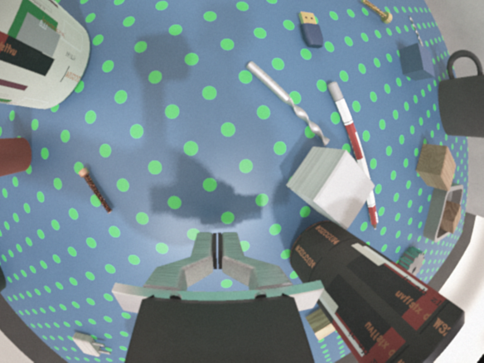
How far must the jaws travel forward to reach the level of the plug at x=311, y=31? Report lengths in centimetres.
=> About 4.8 centimetres, forward only.
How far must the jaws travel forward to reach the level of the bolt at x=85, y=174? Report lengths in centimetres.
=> About 1.8 centimetres, forward only.
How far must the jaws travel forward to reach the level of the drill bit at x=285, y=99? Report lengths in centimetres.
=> About 3.8 centimetres, forward only.
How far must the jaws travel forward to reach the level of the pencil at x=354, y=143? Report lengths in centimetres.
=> About 3.6 centimetres, forward only.
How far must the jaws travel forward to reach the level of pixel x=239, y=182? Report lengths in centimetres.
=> About 2.9 centimetres, forward only.
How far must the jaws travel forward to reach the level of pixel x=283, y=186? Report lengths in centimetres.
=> About 3.1 centimetres, forward only.
